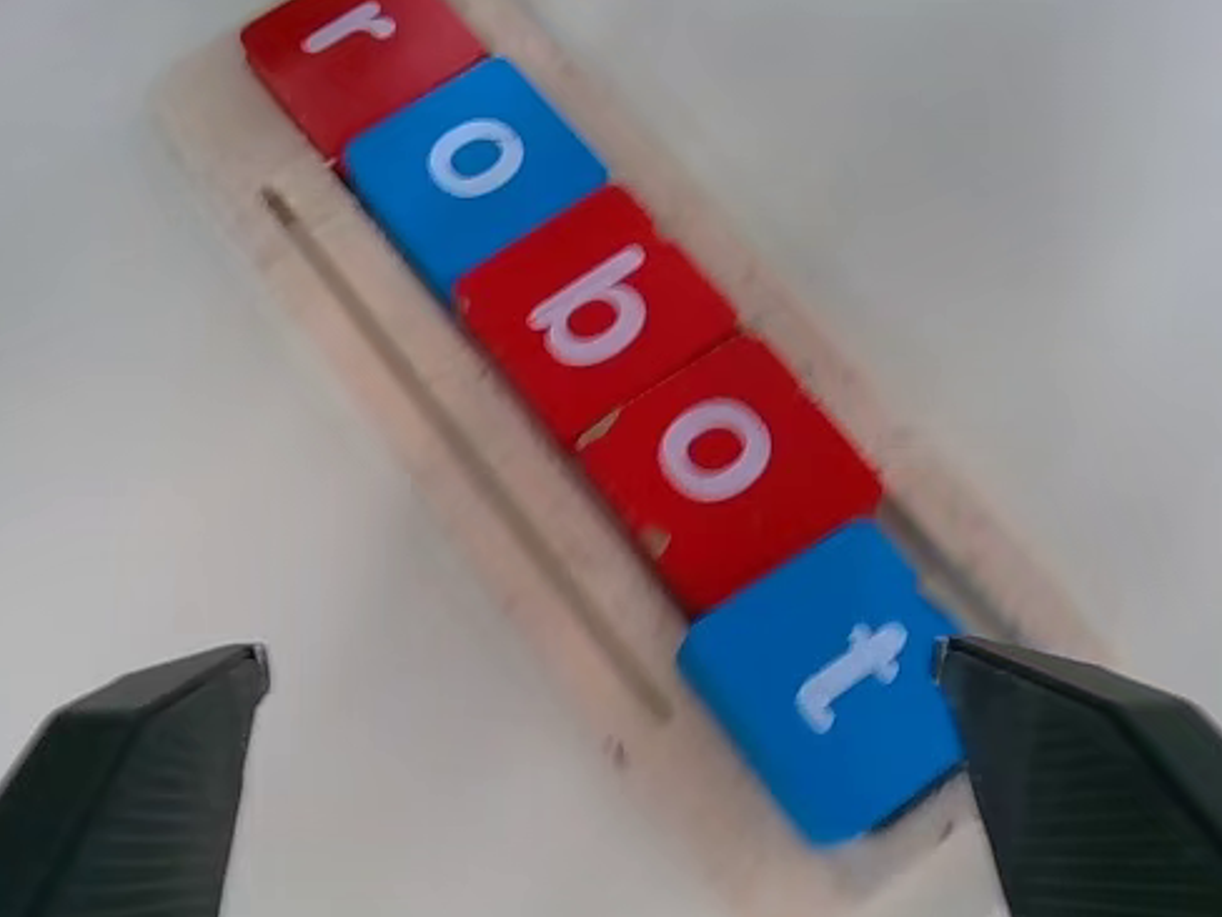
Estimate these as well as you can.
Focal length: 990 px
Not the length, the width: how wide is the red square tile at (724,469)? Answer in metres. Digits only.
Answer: 0.033
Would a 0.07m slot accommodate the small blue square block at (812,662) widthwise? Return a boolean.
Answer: true
